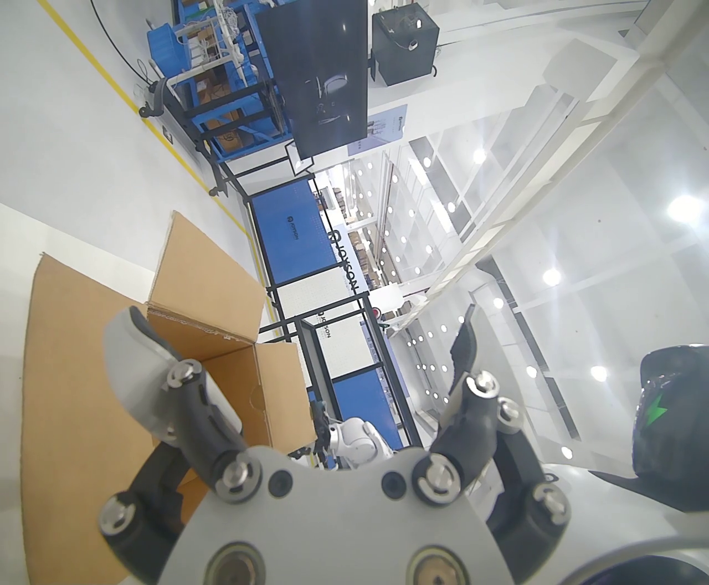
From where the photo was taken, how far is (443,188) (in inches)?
206.28

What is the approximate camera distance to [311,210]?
3.650 meters

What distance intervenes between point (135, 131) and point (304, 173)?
231.5 cm

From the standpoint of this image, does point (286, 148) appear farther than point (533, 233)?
No

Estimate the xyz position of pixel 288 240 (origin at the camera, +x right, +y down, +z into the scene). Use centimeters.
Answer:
(-67.9, -76.6, 356.6)

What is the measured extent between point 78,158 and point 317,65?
184.2 centimetres

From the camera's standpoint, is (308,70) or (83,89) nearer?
(83,89)

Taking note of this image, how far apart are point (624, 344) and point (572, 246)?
5.303 ft

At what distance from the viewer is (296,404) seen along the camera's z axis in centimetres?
60.2

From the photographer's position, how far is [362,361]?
127.98 inches

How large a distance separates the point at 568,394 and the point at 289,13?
20.367 ft

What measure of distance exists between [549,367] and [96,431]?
6.001m

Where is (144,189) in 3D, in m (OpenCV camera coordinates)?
(-1.191, -0.663, 1.572)

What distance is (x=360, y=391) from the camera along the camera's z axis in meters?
3.169

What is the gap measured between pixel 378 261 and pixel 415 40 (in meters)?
3.806

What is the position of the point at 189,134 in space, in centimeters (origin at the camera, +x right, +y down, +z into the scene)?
(-137.0, -149.6, 235.3)

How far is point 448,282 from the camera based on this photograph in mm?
6192

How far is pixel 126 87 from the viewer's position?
1.655 metres

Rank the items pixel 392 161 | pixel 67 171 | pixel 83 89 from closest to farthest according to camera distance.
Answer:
pixel 67 171 → pixel 83 89 → pixel 392 161

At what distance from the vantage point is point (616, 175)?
11.364ft

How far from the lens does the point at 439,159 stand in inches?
192.34

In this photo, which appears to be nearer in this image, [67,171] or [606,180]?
[67,171]

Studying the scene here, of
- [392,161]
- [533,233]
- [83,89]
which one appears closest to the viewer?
[83,89]
